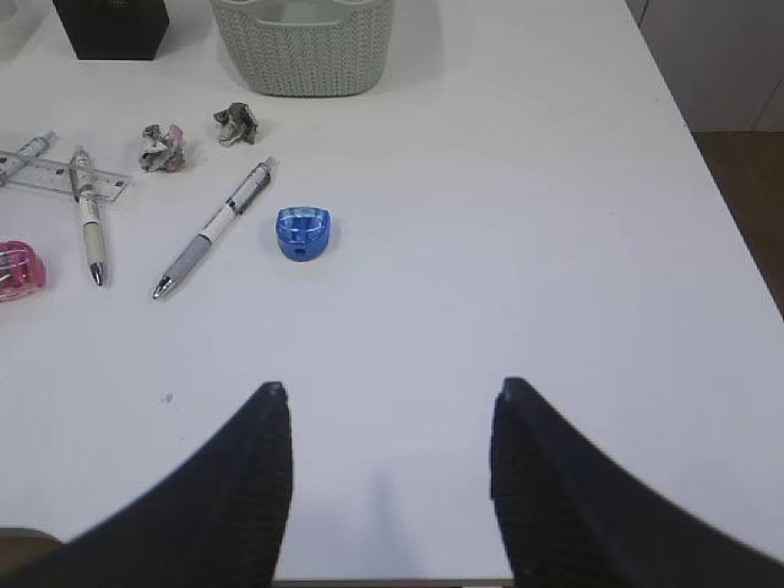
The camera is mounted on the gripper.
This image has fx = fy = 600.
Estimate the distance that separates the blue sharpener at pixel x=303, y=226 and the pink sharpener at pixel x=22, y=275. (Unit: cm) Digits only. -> 18.4
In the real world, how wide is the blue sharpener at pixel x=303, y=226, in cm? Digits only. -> 3.5
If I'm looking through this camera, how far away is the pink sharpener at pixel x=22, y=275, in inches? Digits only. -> 15.6
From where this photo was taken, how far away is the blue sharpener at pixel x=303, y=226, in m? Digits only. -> 0.427
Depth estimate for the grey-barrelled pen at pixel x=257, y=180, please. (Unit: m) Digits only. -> 0.462
